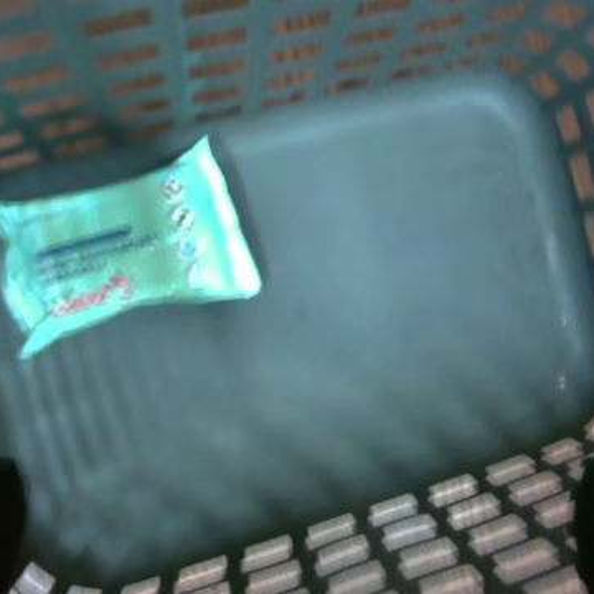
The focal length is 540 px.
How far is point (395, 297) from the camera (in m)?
0.326
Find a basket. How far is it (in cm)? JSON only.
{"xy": [520, 167], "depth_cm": 33.7}
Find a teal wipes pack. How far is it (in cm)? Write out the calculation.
Pixel: (124, 246)
Edges: (2, 287), (237, 214)
Apparent span = sqrt((237 - 2)**2 + (287 - 214)**2) = 246 px
True span ~ 13.0 cm
Distance = focal length * true span / apparent span = 540 * 13.0 / 246 = 28.5 cm
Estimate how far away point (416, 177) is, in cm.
32.7
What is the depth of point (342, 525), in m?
0.297
